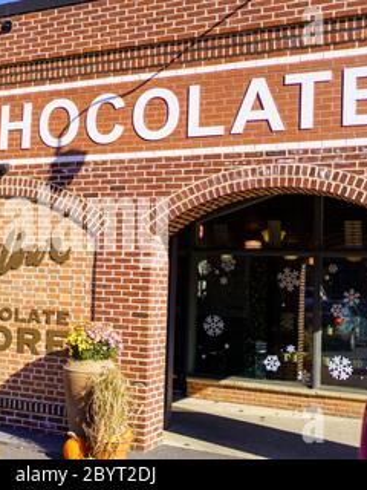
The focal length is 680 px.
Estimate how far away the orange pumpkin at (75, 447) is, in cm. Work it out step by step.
Edge pixels: (72, 431), (72, 459)
Physical span ≈ 27.3 cm
Apparent span = 459 - 431 = 28 px
Distance = focal length · physical span / apparent span = 680 · 27.3 / 28 = 663.0 cm
